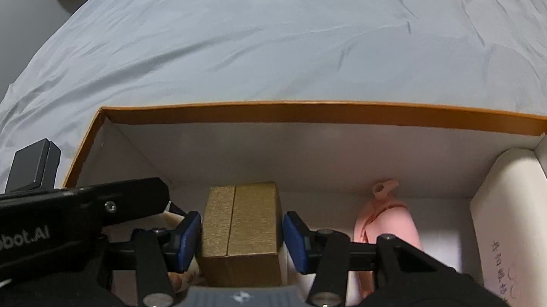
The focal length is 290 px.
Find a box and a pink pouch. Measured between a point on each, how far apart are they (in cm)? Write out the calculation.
Box: at (242, 218), depth ≈ 11.1 cm
Pink pouch: at (384, 214), depth ≈ 15.8 cm
Gap across the image ≈ 8.8 cm
Depth gap = 15.8 - 11.1 = 4.7 cm
Distance = √(gap across the image² + depth gap²) = √(8.8² + 4.7²) = 10.0 cm
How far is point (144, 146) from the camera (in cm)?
18.4
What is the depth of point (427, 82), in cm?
23.8
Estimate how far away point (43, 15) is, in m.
1.043
